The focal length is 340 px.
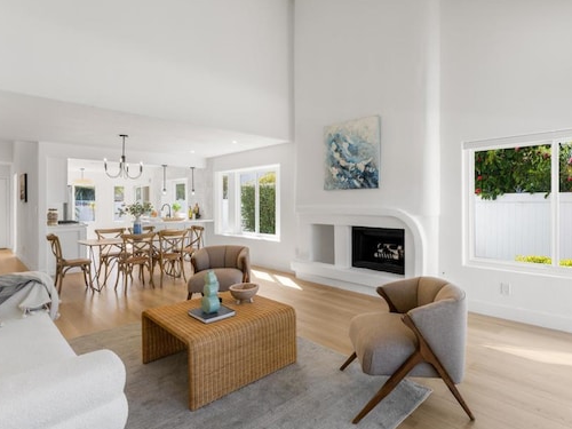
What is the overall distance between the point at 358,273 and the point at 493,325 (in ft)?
5.73

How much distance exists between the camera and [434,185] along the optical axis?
13.2 ft

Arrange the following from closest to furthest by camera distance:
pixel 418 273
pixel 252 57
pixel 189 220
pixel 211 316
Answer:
pixel 211 316 → pixel 418 273 → pixel 252 57 → pixel 189 220

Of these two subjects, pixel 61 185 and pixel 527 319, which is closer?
pixel 527 319

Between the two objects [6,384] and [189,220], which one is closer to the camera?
[6,384]

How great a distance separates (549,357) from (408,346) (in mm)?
1663

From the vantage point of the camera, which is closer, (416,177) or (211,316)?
(211,316)

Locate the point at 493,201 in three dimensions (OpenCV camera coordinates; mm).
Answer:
(2472, -150, 3827)

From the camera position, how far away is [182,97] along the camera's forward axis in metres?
4.37

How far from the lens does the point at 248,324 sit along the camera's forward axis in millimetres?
2437

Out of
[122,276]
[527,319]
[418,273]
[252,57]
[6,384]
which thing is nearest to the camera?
[6,384]

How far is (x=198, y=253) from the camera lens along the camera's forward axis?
429 cm

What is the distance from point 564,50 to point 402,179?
2.06 m

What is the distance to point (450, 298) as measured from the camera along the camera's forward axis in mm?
1989

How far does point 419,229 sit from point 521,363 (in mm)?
1757

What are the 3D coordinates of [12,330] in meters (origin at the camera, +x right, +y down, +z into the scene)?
(-1.75, 0.74, 2.35)

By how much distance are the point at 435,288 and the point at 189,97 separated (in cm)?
371

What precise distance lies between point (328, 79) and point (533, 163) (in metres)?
2.99

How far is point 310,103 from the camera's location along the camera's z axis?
5321 mm

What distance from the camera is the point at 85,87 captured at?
367 centimetres

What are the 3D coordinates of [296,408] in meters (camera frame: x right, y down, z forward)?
(0.08, 1.21, 2.15)

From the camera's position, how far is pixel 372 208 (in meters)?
4.49

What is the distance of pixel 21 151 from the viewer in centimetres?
723
